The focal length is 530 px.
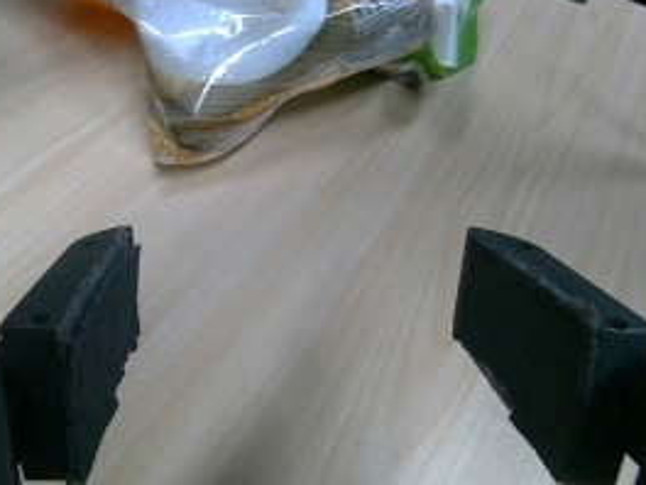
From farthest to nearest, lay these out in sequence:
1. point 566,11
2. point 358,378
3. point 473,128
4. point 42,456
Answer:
point 566,11 → point 473,128 → point 358,378 → point 42,456

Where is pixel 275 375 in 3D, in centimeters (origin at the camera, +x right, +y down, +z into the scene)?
(-1.5, 4.1, 16.2)

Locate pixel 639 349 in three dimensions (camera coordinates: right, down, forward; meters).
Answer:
(0.041, 0.014, 0.075)

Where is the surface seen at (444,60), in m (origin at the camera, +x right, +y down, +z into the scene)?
(0.054, -0.083, 0.248)

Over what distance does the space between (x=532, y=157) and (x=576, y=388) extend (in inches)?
7.91

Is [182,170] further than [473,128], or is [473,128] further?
[473,128]

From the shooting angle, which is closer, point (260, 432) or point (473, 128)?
point (260, 432)

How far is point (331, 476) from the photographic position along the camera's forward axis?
14.8cm

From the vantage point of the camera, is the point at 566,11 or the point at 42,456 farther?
the point at 566,11

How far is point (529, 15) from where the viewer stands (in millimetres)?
354

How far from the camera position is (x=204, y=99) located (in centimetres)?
20.0

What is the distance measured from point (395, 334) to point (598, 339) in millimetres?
109

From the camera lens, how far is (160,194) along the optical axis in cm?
19.4

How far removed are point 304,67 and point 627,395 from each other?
17.2 cm

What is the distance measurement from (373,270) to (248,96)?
0.083m

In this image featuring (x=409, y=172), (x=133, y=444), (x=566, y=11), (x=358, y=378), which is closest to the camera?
(x=133, y=444)

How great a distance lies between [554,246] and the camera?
22.6 centimetres

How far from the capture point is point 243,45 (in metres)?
0.204

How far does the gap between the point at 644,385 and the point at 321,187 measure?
152 mm

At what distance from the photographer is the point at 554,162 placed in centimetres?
26.1

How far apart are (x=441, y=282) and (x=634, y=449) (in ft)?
0.408

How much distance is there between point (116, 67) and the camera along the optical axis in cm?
23.3

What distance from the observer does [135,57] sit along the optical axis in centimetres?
24.1
